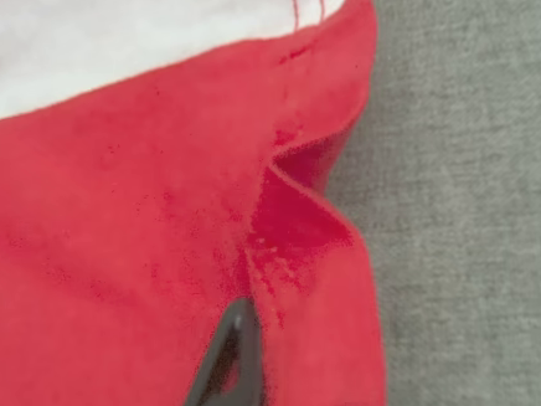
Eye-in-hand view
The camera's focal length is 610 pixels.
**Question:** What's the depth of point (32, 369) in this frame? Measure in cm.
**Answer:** ~10.3 centimeters

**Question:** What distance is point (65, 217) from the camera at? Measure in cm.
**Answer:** ~12.0 centimeters

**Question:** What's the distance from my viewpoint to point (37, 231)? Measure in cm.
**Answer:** ~12.0 centimeters

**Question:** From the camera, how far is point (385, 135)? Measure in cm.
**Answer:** ~12.0 centimeters

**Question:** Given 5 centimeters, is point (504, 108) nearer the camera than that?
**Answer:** no

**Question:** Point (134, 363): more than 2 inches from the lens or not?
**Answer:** yes

